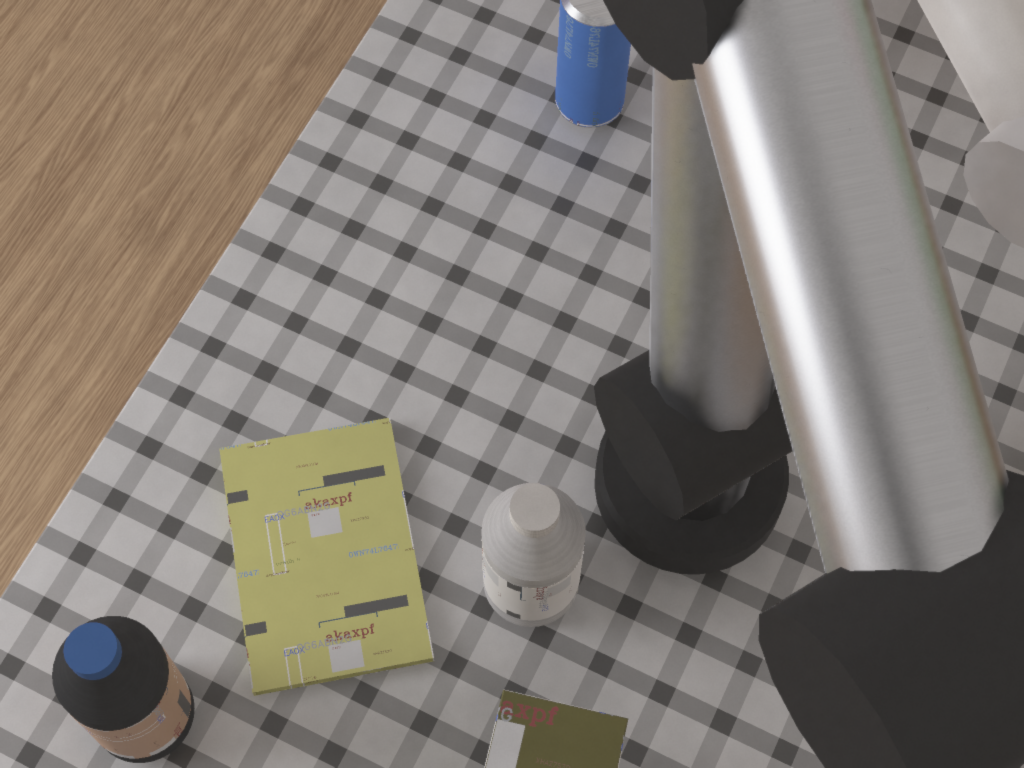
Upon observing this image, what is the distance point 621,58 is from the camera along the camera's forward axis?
46.76 inches

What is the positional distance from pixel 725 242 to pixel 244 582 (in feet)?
1.486

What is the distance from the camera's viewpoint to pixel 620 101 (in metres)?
1.243

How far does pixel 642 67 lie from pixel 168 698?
23.89 inches

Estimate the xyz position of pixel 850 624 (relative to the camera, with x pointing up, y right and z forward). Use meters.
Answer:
(-0.085, 0.120, 0.587)

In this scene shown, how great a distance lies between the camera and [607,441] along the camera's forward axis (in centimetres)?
111.4

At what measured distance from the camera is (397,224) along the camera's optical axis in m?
1.224

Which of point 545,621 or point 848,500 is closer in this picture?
point 848,500

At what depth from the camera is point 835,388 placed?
613 millimetres

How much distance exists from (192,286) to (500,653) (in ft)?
4.036

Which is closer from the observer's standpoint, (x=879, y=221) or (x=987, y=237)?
(x=879, y=221)

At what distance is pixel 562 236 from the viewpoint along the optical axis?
4.003ft

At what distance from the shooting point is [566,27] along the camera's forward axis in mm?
1161

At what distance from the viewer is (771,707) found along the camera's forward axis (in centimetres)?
107.4

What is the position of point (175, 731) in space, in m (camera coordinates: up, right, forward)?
(-0.218, -0.211, 1.037)

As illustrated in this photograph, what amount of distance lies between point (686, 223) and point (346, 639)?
41.8 centimetres

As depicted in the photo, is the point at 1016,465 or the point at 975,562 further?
the point at 1016,465
